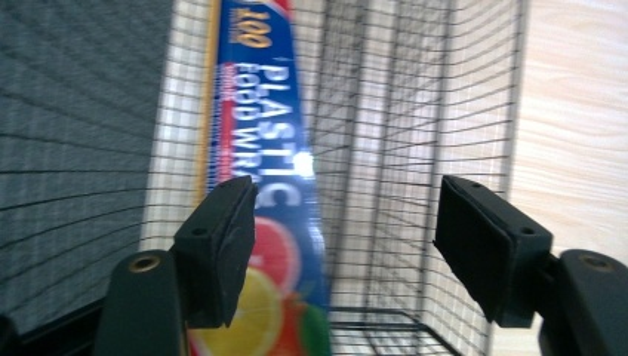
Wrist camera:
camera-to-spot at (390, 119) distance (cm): 32.7
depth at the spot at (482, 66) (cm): 34.5
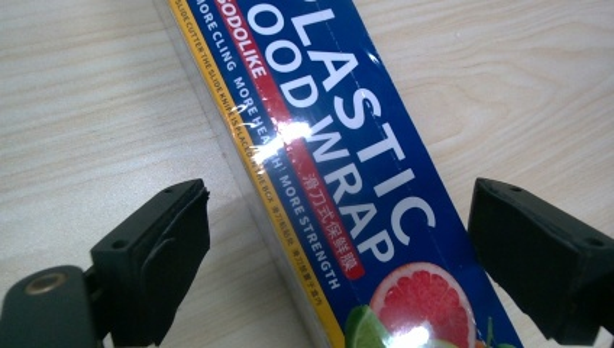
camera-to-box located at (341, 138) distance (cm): 8.6
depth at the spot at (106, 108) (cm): 12.3
